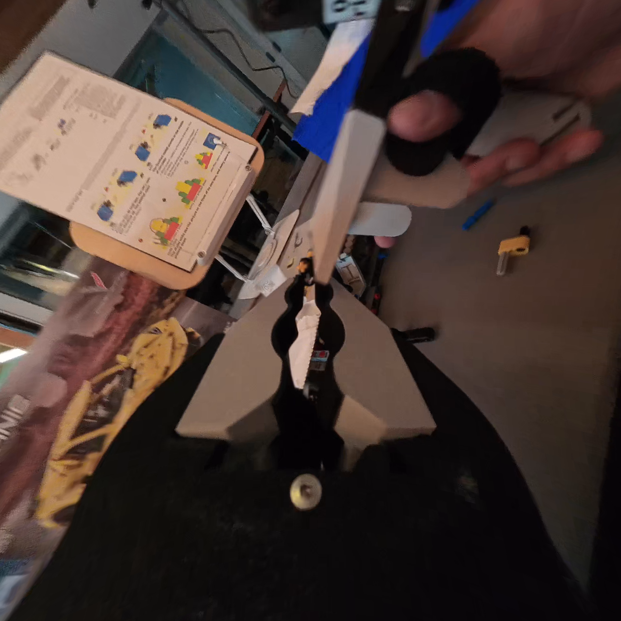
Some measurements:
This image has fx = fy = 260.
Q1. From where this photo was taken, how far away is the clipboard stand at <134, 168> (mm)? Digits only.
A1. 477

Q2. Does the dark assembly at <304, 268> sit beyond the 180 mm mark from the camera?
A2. No

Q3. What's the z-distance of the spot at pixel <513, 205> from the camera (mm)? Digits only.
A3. 179

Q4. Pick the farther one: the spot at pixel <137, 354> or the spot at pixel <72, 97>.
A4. spot at pixel <72, 97>

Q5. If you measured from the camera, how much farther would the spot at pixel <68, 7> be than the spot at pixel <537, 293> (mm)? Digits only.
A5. 2742

